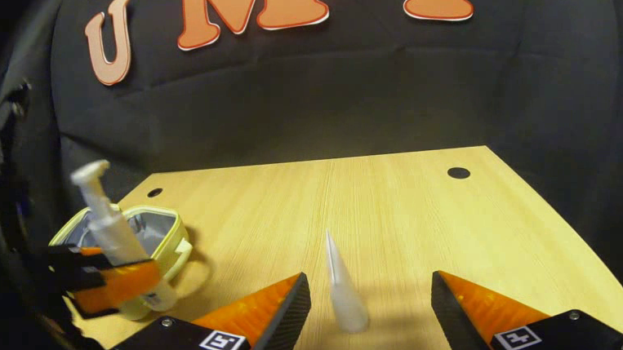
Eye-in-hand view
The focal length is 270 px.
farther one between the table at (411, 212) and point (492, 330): The table at (411, 212)
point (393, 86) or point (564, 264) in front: Point (564, 264)
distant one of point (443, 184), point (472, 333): Point (443, 184)
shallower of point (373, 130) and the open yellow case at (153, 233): The open yellow case at (153, 233)
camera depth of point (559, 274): 22 centimeters
